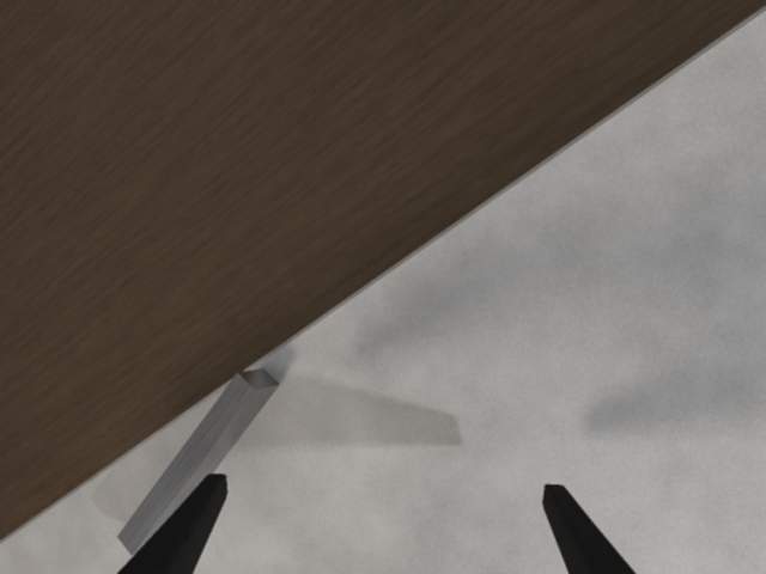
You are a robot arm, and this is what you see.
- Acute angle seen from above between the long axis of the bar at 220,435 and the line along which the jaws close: 52°
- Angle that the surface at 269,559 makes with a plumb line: 90°
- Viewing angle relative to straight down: 18°
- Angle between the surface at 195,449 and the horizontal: 0°
